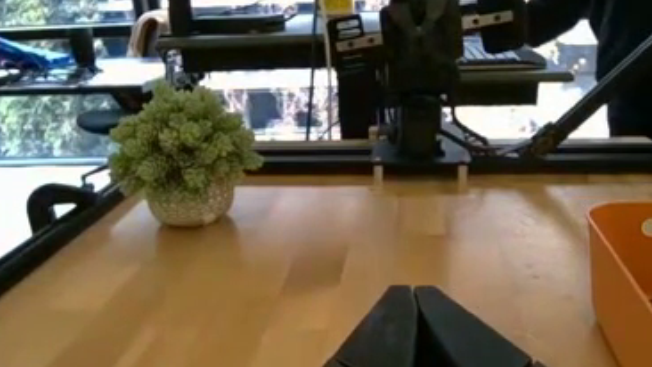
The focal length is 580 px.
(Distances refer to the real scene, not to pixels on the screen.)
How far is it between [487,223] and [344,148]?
284 mm

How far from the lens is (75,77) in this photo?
192.0 cm

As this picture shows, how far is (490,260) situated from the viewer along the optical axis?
1.675ft

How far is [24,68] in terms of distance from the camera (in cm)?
206.1

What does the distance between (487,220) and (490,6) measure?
21.3cm

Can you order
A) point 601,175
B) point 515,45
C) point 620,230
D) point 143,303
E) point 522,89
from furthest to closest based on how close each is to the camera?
point 522,89 > point 601,175 > point 515,45 > point 143,303 > point 620,230

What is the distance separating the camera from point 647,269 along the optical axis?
437 millimetres

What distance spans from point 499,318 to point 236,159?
0.306 m

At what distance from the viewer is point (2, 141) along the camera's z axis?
3043 mm

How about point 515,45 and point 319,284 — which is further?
point 515,45

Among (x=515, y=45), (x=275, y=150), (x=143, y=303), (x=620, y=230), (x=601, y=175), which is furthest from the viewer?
(x=275, y=150)

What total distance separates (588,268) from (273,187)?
1.259 feet

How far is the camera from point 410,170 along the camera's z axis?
738 mm

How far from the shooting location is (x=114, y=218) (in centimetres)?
64.6

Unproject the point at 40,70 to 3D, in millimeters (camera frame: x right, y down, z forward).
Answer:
(-989, -390, 2048)

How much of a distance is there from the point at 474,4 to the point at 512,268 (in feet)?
0.820

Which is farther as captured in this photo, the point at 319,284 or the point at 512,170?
the point at 512,170

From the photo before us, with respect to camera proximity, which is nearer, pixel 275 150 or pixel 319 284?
pixel 319 284

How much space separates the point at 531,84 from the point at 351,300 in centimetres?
71.5

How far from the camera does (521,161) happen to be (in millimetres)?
740

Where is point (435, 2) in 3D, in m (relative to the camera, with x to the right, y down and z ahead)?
(0.101, -0.165, 0.535)

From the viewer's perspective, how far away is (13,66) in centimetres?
207.3

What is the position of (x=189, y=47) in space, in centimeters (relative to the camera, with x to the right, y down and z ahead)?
(-25.9, -25.9, 112.6)
